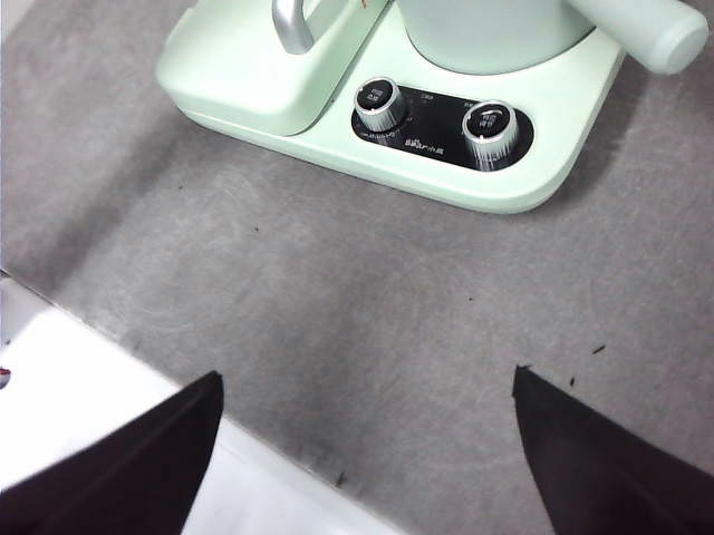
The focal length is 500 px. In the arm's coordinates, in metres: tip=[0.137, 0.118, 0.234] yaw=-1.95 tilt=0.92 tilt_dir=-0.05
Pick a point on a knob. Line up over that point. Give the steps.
Knob: pixel (380, 105)
Spot straight below the gripper: (507, 472)
Gap right in the picture ≈ -0.045 m
Gap up in the picture ≈ 0.232 m
Picture right, in the arm's axes = (cos(yaw), sin(yaw)) = (cos(-1.95), sin(-1.95)) = (-0.370, -0.929)
Picture up, in the arm's axes = (-sin(yaw), cos(yaw)) = (0.929, -0.370)
Move = gap right × picture right + gap up × picture up = -0.045 × (-0.370, -0.929) + 0.232 × (0.929, -0.370) = (0.232, -0.044) m
New position = tip + move = (0.137, 0.118) + (0.232, -0.044) = (0.369, 0.074) m
Length of the move = √(0.232² + (-0.044)²) = 0.236 m
Already lined up (within 0.02 m)? 0.236 ≥ 0.02, so no
